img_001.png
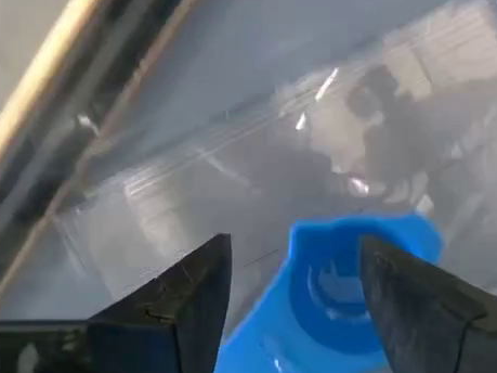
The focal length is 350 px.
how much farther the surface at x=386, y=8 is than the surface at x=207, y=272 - 52 mm
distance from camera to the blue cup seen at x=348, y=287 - 127 mm
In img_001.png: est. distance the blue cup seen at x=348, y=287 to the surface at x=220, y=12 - 116 mm
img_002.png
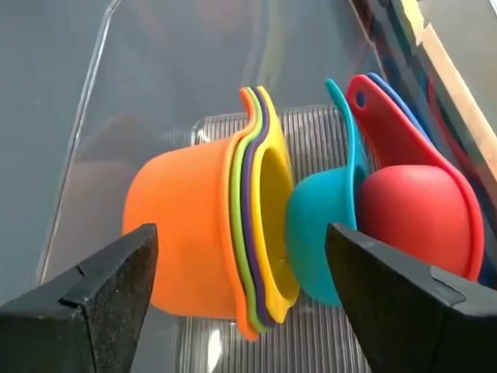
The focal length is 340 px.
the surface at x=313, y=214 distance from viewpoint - 135 mm
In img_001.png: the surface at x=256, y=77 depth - 137 mm
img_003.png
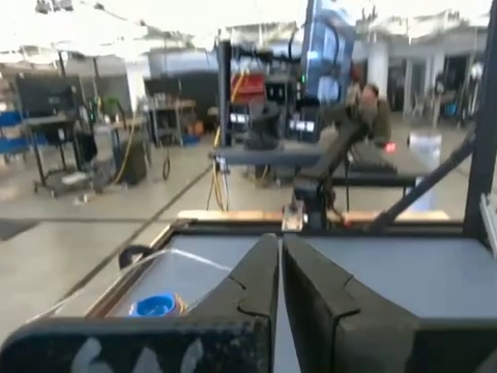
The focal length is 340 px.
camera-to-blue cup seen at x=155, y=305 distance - 463 mm
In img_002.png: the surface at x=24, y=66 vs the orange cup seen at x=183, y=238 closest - The orange cup seen at x=183, y=238
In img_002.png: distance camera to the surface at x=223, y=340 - 158 mm
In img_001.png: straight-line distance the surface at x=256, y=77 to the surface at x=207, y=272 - 86 mm
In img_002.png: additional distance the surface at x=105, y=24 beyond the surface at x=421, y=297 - 234 mm
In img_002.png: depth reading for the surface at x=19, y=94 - 287 mm
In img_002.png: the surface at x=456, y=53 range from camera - 195 mm
